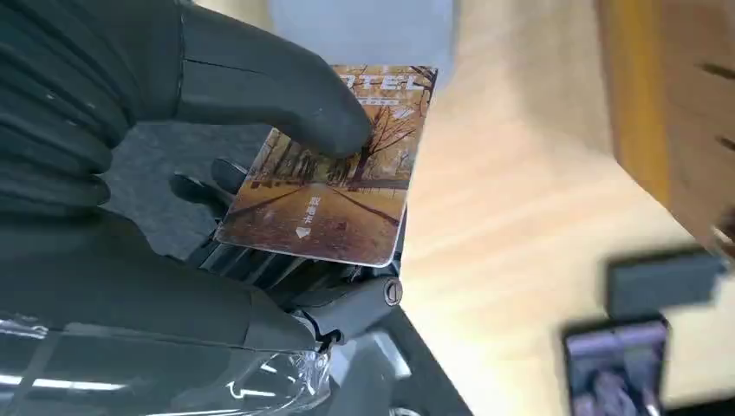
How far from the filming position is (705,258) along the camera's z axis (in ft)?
0.837

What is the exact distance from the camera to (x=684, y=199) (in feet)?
0.506

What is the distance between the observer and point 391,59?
212mm

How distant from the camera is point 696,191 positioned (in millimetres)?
144

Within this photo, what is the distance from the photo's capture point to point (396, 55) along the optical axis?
210mm
